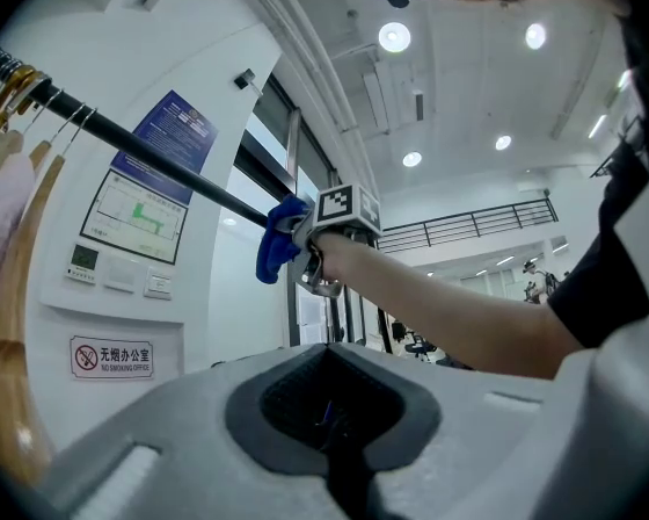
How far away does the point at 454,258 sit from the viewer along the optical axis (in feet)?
12.631

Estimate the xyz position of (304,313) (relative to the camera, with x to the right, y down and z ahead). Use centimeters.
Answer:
(-20.4, 53.9, 169.7)

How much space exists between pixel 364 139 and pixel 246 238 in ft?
13.240

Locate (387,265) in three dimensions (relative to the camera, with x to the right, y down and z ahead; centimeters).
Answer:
(7.4, 0.6, 19.6)

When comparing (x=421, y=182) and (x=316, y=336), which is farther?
(x=421, y=182)

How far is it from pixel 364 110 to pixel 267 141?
8.540ft

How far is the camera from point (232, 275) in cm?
106.0

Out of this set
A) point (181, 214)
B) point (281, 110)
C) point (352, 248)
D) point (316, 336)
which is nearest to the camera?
point (352, 248)

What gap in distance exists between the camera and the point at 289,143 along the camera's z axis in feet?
6.835

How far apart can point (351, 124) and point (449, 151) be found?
3.025 m

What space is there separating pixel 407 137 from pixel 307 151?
8.797 ft

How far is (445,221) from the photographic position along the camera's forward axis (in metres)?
4.118

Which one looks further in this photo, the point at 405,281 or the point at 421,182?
the point at 421,182

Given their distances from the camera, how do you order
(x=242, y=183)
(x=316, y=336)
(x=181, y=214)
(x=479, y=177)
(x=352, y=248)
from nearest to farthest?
(x=352, y=248)
(x=181, y=214)
(x=242, y=183)
(x=316, y=336)
(x=479, y=177)

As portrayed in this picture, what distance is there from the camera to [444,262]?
4019mm

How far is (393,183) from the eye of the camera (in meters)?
4.990

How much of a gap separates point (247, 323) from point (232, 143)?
3.517 feet

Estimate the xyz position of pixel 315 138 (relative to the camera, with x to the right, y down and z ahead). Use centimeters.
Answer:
(-17.7, -232.9, 297.0)

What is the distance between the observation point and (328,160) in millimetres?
3512

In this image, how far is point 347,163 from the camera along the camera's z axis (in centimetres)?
361.8

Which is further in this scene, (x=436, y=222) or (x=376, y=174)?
(x=376, y=174)

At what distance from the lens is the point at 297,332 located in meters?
1.458

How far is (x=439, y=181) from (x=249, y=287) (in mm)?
5760
